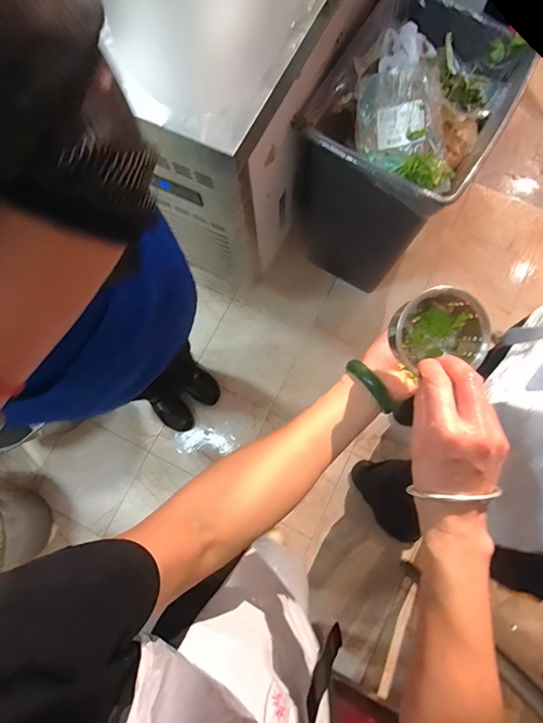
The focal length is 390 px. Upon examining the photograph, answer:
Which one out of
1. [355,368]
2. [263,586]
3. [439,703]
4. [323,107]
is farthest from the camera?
[323,107]

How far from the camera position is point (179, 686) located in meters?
0.23

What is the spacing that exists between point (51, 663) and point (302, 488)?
22.0 centimetres

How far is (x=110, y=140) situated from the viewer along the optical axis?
0.24m

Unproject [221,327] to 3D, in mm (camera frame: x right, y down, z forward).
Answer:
(-180, -122, 1394)

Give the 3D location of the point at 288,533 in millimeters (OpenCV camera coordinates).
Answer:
(53, 542, 1226)

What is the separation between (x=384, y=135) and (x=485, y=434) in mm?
804

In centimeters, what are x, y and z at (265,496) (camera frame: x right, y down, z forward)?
(-0.5, 11.3, 32.8)

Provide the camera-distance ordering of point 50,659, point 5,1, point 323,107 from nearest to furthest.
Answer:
point 50,659
point 5,1
point 323,107

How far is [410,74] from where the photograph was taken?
0.82 meters

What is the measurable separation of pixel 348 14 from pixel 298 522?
52.17 inches

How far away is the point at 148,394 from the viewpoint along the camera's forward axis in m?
1.26

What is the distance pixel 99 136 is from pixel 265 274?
1.14 metres

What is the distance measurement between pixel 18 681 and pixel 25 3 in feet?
1.03

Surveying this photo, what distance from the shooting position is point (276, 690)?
358 millimetres

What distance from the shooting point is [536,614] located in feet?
2.41

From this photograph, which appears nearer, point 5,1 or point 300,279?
point 5,1

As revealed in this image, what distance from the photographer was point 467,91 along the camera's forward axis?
0.91 m

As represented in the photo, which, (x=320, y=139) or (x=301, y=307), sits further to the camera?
(x=301, y=307)

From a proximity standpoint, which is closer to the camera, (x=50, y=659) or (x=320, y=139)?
(x=50, y=659)

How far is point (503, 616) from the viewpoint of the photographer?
769 mm

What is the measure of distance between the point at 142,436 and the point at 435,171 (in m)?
1.14

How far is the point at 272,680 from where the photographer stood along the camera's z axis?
1.192 ft
